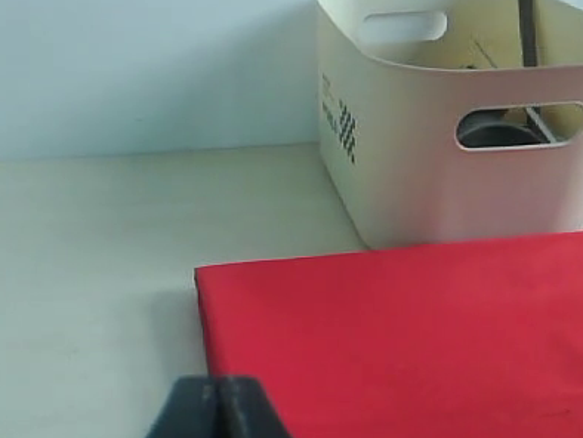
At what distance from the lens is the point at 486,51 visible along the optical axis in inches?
26.00

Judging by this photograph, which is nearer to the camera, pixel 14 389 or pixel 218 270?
pixel 14 389

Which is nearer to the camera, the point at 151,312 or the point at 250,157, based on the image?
the point at 151,312

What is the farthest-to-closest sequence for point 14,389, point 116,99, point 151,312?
1. point 116,99
2. point 151,312
3. point 14,389

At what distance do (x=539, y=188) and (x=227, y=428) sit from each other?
1.400 ft

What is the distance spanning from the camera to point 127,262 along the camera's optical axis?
51.1 cm

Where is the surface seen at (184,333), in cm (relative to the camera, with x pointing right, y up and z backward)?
(-6.6, -7.1, -44.3)

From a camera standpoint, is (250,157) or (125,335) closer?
(125,335)

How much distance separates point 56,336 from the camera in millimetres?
437

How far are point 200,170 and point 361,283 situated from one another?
23.6 cm

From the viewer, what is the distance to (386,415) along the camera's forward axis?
377 millimetres

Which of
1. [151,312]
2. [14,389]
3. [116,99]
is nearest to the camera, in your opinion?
[14,389]

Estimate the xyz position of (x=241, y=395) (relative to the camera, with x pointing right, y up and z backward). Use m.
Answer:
(-0.007, -0.026, -0.107)

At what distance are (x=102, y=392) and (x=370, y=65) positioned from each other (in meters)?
0.256

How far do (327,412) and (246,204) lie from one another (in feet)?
0.814

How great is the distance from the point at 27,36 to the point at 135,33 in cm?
9.1

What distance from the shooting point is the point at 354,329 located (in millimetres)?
427

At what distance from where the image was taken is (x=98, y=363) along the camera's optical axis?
1.365ft

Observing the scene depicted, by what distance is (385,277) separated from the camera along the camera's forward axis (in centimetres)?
46.7

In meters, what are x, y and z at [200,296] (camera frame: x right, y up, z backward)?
(-0.057, -0.049, -0.455)

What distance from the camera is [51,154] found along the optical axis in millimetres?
660

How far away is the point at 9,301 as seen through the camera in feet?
1.533

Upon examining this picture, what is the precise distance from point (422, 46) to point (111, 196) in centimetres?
31.3
